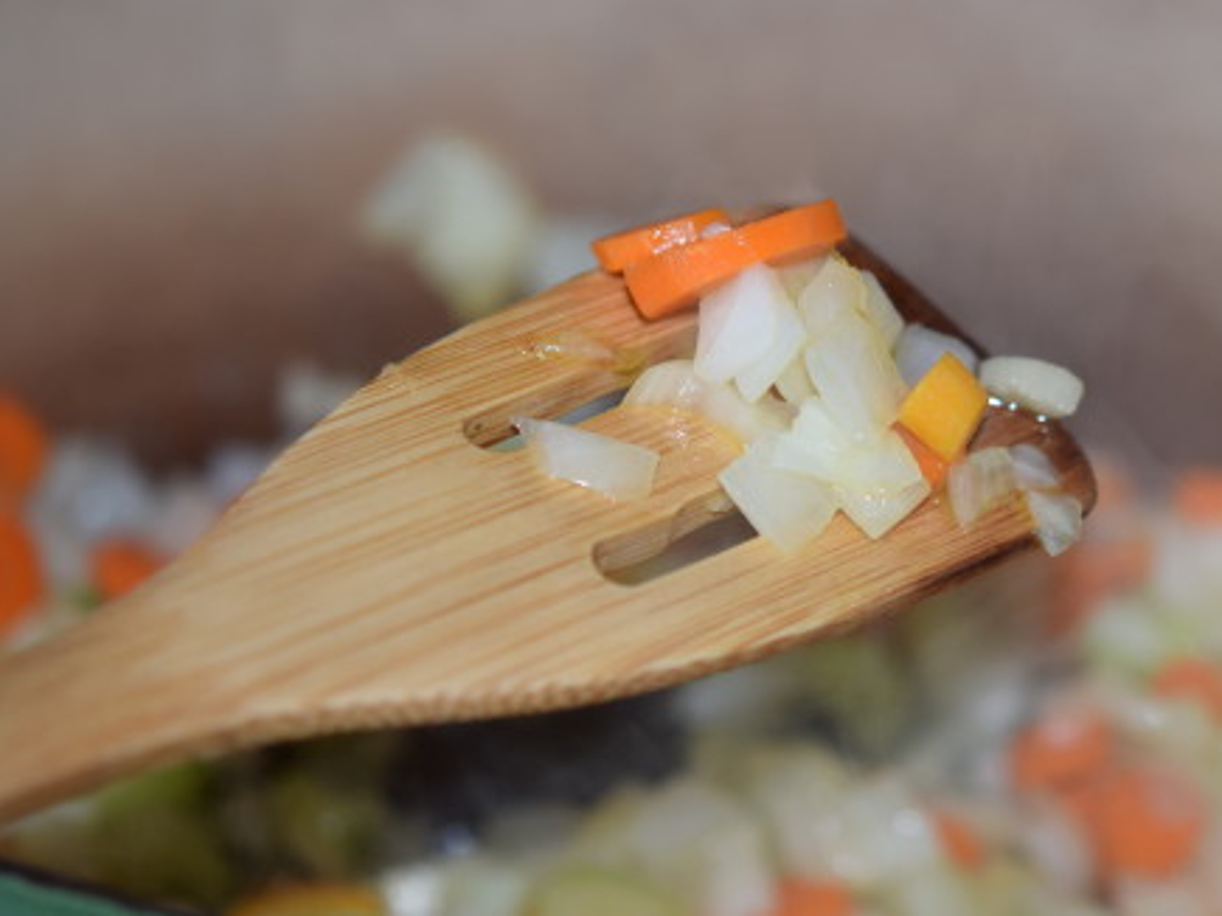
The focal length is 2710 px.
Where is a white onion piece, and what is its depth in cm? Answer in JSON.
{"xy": [456, 220], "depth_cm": 33.8}
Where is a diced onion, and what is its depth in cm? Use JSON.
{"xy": [591, 459], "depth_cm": 23.9}
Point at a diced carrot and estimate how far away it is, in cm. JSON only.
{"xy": [728, 257], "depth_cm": 24.4}
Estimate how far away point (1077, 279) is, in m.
0.323
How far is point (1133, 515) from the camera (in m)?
0.332
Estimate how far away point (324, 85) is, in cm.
33.6
